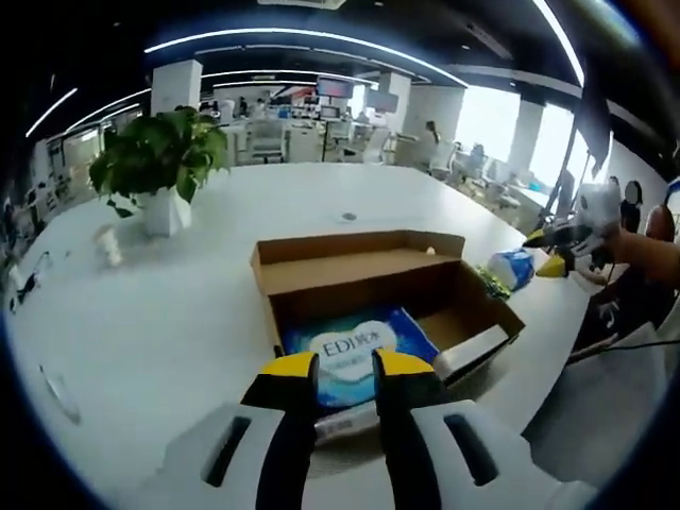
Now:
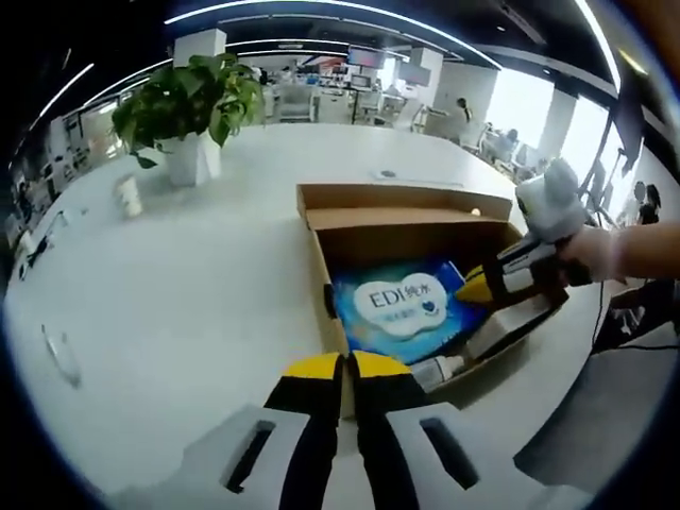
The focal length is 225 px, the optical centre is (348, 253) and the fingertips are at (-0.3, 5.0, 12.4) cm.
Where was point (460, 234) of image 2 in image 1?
[412, 279]
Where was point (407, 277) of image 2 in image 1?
[359, 326]
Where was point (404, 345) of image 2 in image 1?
[353, 388]
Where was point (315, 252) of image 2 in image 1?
[267, 315]
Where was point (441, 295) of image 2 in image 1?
[391, 340]
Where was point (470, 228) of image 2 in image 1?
[421, 273]
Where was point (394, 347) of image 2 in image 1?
[344, 390]
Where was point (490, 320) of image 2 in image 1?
[437, 360]
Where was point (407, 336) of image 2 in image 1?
[355, 380]
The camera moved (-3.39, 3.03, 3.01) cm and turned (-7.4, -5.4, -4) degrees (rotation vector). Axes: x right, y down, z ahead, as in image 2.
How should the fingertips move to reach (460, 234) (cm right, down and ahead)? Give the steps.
In image 1: (412, 279)
Lens distortion: too large to triangulate
Estimated depth ≈ 26.1 cm
Right of the camera ≈ 14.3 cm
Down from the camera ≈ -2.4 cm
From the fingertips = (right, down, depth) - fingertips = (14.3, -2.4, 26.1) - (-0.3, 5.0, 12.4) = (14.6, -7.4, 13.7) cm
Would closing now pinch that exact spot? no
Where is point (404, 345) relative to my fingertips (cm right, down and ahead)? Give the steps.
In image 1: (353, 388)
Lens distortion: too large to triangulate
Estimated depth ≈ 18.9 cm
Right of the camera ≈ 5.1 cm
Down from the camera ≈ 8.5 cm
From the fingertips = (right, down, depth) - fingertips = (5.1, 8.5, 18.9) - (-0.3, 5.0, 12.4) = (5.4, 3.5, 6.5) cm
Would closing now pinch that exact spot? no
